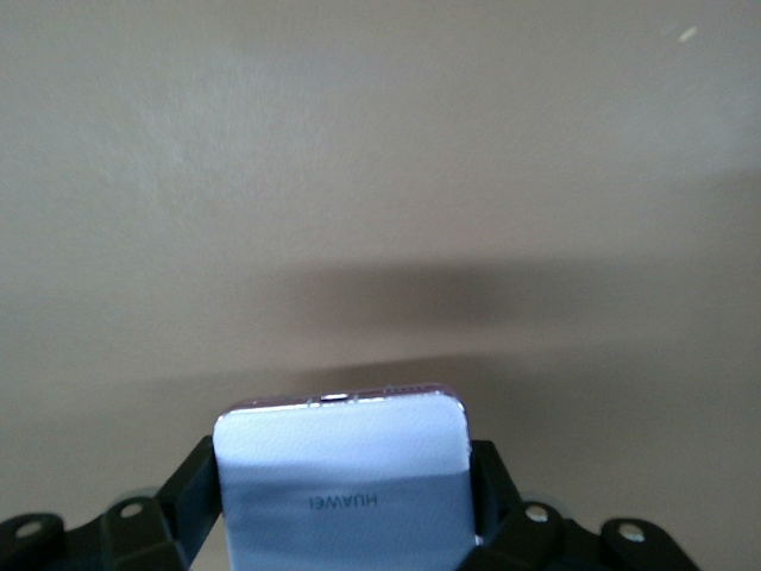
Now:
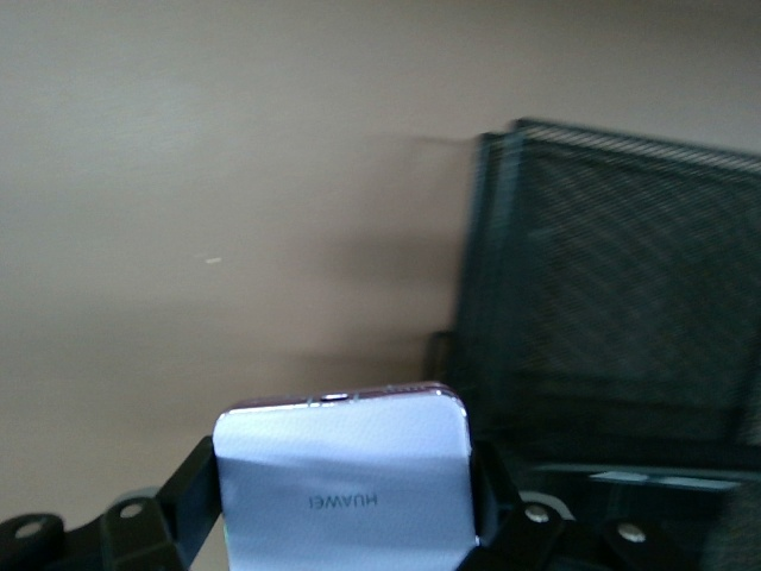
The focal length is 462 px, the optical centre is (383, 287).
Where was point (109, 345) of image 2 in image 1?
[530, 194]
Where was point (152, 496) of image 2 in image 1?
on the gripper
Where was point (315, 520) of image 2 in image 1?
moved
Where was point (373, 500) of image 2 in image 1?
moved
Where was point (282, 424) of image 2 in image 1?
moved
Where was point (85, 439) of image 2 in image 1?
[491, 353]
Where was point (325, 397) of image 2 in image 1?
moved
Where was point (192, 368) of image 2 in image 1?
[647, 216]
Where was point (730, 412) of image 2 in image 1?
out of view
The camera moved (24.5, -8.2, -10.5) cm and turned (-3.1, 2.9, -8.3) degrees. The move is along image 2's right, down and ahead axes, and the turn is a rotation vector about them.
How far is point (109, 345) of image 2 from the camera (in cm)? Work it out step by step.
In image 1: (530, 194)
Lens distortion: small
Corrected for the turn = (530, 194) rotated by (3.1, -2.9, 8.3) degrees = (520, 190)
Disparity in x = 520 − 109 = 411 px
Pixels from centre = 520 − 383 = 137 px
Depth = (focal length × move right − pixels from centre × move ahead) ÷ disparity = (462 × 24.5 − 137 × (-10.5)) ÷ 411 = (11319 − (-1438.5)) ÷ 411 = 12757.5 ÷ 411 = 31.0 cm
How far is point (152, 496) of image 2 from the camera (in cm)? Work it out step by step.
In image 1: it moves with the camera, so can't triangulate
Depth ≈ 11.6 cm
